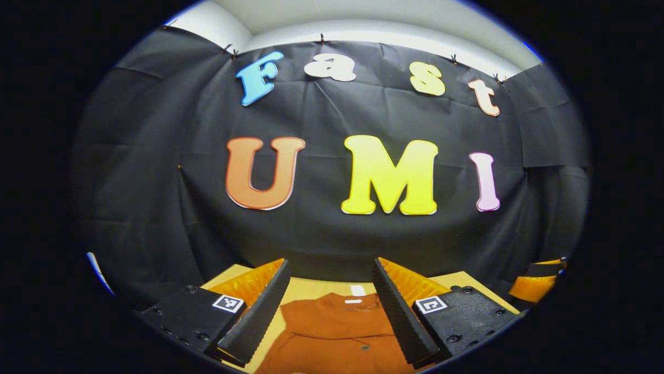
Relative to the camera, point 208,267 sits at a depth of 63 cm.
Seen from the camera, the white tag near 358,290 lies at a depth of 57 cm.
The bench near 316,288 is at a depth of 59 cm.
The white tag near 358,290 and point 268,211 are 49 cm apart.
Point 382,288 lies at roughly 10 cm from the camera.
Measured in 3D, the distance from point 208,267 to the bench near 316,288 is 56 cm.
In the real scene, point 380,180 and point 484,228 are separated by 55 cm, point to point.
